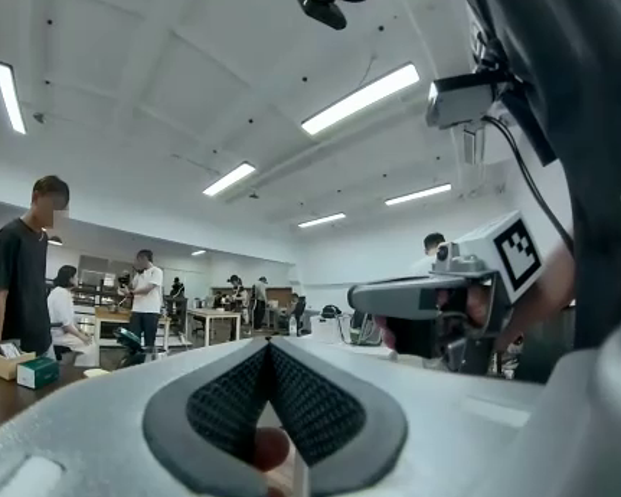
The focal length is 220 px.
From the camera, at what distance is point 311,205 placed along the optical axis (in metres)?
5.57

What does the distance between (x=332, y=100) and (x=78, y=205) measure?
15.093ft

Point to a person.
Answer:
[23, 287]

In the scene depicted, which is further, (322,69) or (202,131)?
(202,131)

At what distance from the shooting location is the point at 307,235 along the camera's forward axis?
6811 mm

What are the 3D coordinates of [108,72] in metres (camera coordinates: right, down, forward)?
(-2.573, -2.367, 1.568)

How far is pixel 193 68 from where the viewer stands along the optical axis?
1.97 metres

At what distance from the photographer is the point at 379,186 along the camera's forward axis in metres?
4.72

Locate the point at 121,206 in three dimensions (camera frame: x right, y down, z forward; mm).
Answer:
(-3549, -770, 3122)

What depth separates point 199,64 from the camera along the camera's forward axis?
1935 mm

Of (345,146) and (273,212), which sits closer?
(345,146)

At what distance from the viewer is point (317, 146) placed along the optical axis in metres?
3.38

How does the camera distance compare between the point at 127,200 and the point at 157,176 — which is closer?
the point at 127,200

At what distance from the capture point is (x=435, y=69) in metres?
1.58

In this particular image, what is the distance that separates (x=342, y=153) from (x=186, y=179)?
3.43m

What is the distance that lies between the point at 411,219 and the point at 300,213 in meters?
2.86

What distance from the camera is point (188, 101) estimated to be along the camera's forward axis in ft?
8.04

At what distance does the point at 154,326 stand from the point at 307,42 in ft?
13.04
